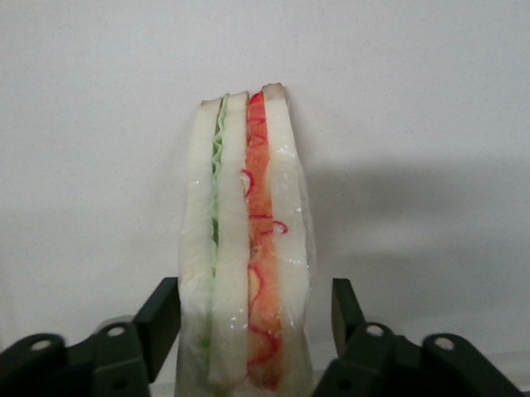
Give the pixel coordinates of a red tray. Not in the image.
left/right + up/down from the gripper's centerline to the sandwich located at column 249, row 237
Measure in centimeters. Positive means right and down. (-0.2, -2.9)
